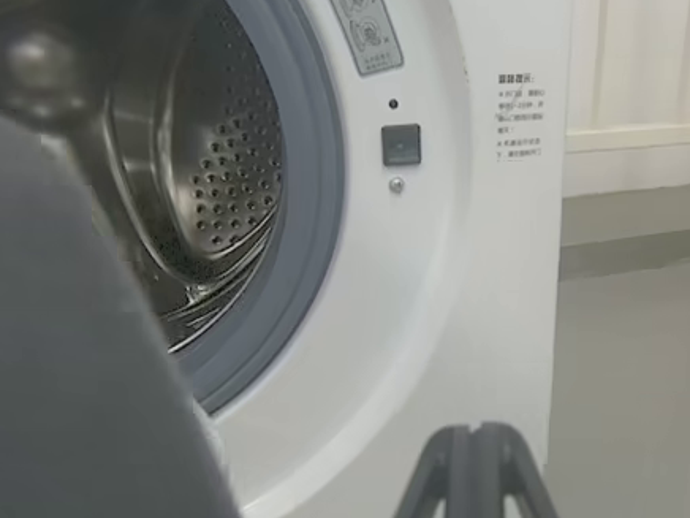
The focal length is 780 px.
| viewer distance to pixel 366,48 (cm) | 41 |
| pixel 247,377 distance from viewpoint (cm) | 47 |
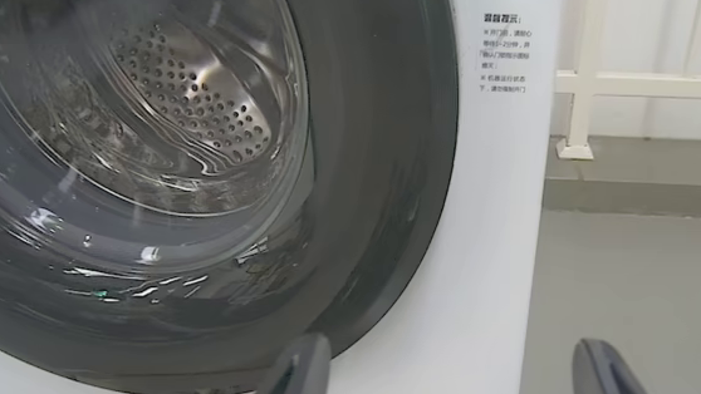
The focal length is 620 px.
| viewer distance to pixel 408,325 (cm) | 48 |
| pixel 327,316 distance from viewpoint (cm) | 43 |
